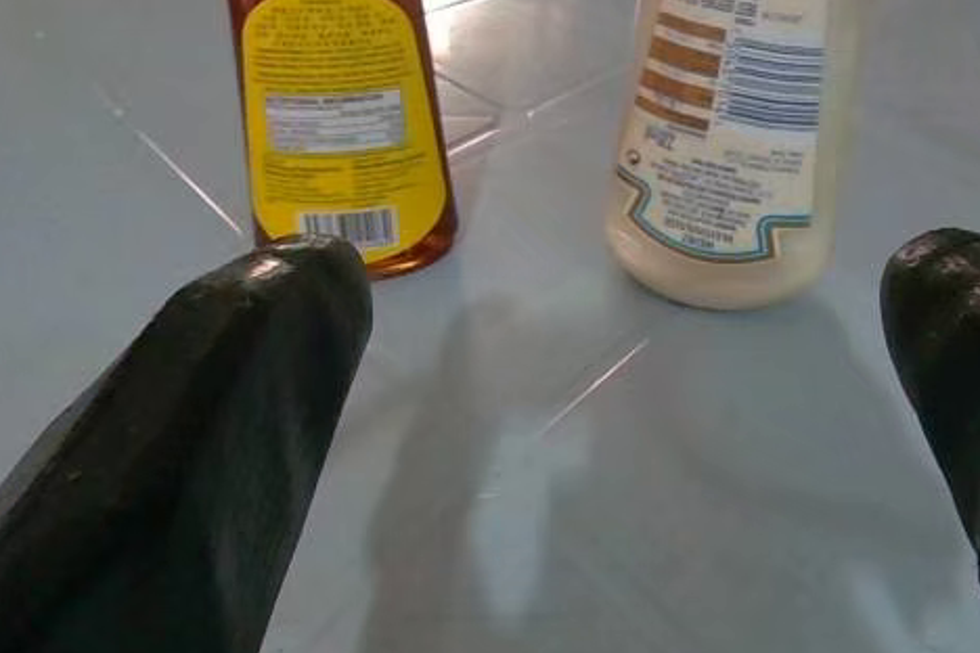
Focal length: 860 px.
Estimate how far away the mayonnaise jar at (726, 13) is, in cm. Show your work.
Physical size ≈ 5.1 cm
Opposite edges: (637, 7), (865, 23)
Size in pixels = √((865 - 637)² + (23 - 7)²) = 229 px
Depth = focal length × physical size / size in pixels = 860 × 5.1 / 229 = 19.2 cm
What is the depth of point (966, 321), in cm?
8.4
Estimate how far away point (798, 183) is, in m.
0.202
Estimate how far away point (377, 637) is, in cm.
15.2
